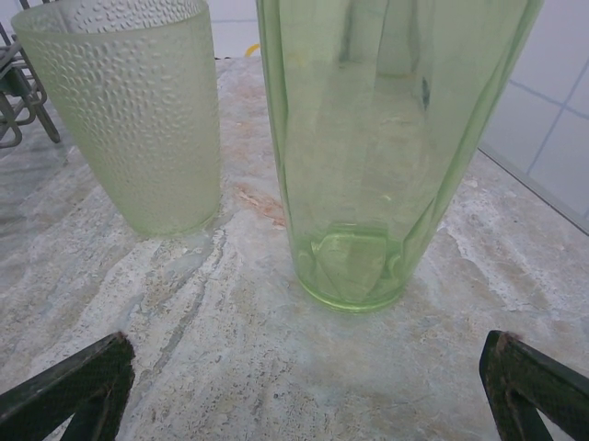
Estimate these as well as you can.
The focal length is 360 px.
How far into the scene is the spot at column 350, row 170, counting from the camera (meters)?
0.112 meters
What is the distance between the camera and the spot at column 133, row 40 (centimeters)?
13.1 centimeters
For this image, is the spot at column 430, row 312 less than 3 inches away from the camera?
nope
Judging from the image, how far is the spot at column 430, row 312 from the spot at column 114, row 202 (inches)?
6.9 inches
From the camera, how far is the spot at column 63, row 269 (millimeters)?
194 millimeters
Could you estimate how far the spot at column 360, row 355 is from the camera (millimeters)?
158 millimeters
